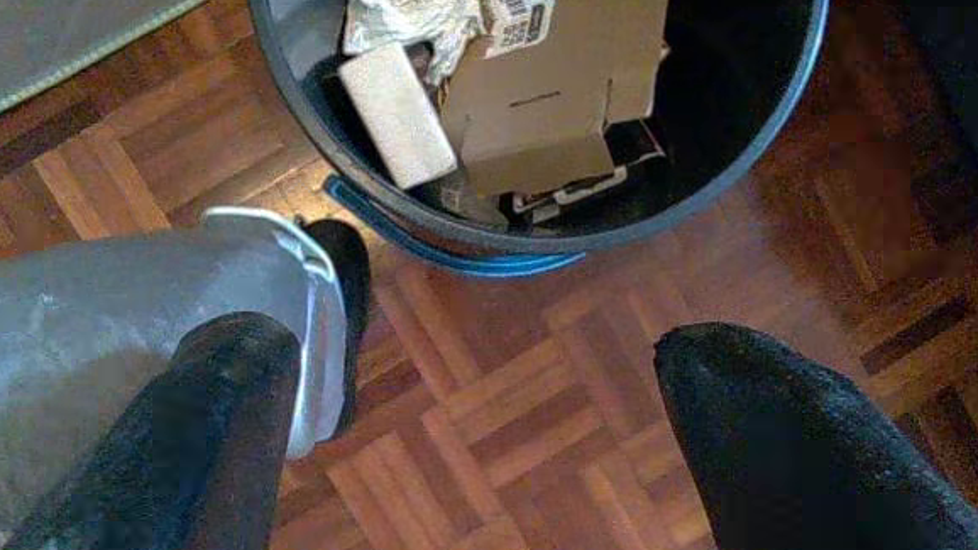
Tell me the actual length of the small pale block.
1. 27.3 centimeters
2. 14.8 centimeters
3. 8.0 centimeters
3. 8.0 centimeters
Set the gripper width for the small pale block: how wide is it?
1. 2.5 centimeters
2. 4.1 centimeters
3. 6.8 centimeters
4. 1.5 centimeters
2. 4.1 centimeters
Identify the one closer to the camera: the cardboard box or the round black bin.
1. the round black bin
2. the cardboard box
1. the round black bin
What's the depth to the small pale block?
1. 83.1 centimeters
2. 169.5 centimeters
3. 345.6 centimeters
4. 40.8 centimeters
4. 40.8 centimeters
